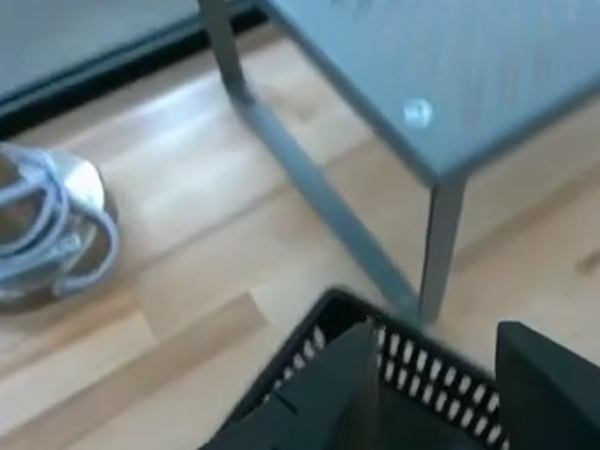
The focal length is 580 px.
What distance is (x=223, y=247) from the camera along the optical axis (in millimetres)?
332

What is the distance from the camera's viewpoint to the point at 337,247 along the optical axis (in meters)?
0.321

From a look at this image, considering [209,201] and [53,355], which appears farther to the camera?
[209,201]

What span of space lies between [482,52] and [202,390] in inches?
7.99

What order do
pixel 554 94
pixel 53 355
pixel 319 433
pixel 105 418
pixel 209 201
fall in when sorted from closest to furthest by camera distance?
1. pixel 319 433
2. pixel 554 94
3. pixel 105 418
4. pixel 53 355
5. pixel 209 201

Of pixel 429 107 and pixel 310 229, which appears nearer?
pixel 429 107

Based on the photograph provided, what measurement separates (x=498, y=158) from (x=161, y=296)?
0.665 ft

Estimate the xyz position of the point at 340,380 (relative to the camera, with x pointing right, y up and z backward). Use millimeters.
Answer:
(6, -21, -78)

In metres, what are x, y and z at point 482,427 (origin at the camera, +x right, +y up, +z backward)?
(0.081, -0.091, -0.245)

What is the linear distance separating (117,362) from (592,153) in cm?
29.4

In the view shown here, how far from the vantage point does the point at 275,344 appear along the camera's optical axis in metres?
0.296

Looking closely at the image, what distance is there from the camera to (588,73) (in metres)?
0.188

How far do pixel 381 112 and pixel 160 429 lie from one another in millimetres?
188

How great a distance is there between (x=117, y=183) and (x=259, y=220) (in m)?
0.094

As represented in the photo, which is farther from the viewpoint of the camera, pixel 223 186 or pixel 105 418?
pixel 223 186

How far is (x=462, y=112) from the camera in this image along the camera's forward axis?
18.5 cm

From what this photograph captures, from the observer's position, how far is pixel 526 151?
1.111ft

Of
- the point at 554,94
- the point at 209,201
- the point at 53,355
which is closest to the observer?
the point at 554,94

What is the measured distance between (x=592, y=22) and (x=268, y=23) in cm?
27.2

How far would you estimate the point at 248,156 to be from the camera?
1.198 ft

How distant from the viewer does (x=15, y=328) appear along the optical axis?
1.062ft

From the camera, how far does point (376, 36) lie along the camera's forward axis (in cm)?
21.0

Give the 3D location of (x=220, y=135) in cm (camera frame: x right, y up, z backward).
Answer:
(-4.9, 5.6, -37.7)
